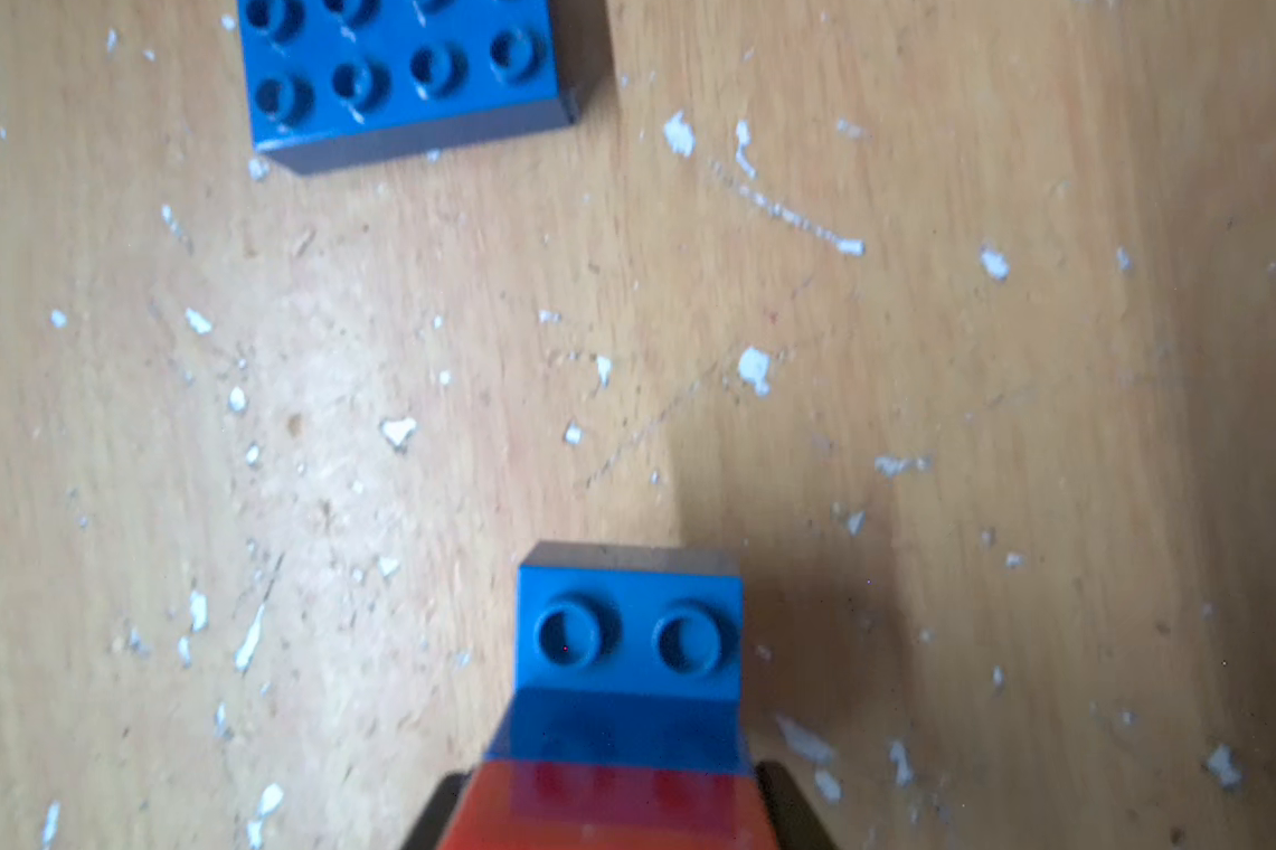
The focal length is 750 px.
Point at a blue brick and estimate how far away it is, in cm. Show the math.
Pixel: (396, 57)
Endpoints: (246, 90), (551, 27)
Size in pixels = √((551 − 246)² + (90 − 27)²) = 311 px
Physical size ≈ 6.1 cm
Depth = focal length × physical size / size in pixels = 750 × 6.1 / 311 = 14.7 cm
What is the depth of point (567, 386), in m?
0.163
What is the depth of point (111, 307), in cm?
17.5
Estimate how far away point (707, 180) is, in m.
0.160
